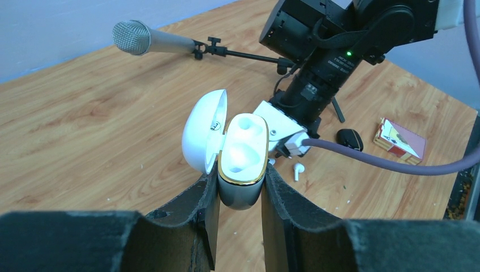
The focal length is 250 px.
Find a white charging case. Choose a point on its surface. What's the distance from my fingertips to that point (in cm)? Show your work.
Where the fingertips would meet: at (242, 167), depth ≈ 14.9 cm
White charging case: at (240, 145), depth ≈ 12.0 cm
Forward = object depth - fingertip depth = 12.0 - 14.9 = -2.9 cm
Right of the fingertips ≈ 0.0 cm
Down from the fingertips ≈ -1.4 cm
Distance = sqrt(forward^2 + right^2 + down^2) = sqrt((-2.9)^2 + 0.0^2 + (-1.4)^2) = 3.2 cm
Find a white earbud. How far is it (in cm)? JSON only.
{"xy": [299, 168], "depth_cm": 41.1}
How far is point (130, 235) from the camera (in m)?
0.032
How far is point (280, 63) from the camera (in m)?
0.516
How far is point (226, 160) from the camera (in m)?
0.113
